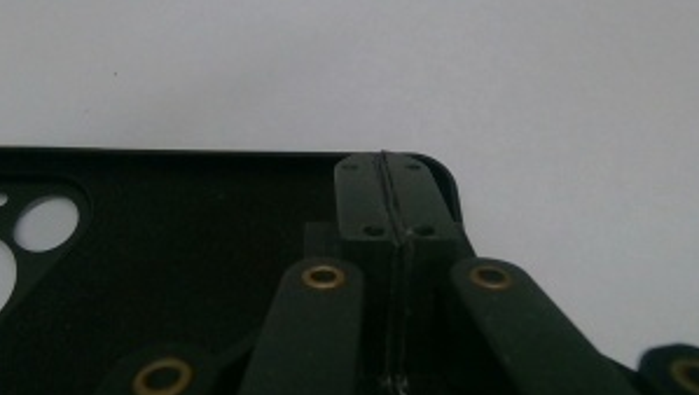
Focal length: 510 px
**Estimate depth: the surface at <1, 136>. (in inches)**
6 inches

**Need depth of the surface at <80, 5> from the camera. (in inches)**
7 inches

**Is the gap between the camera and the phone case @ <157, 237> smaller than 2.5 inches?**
no

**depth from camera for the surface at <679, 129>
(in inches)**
7 inches

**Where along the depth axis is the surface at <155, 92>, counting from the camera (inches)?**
6 inches

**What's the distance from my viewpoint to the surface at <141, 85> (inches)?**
6 inches

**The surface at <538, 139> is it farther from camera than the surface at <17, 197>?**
yes

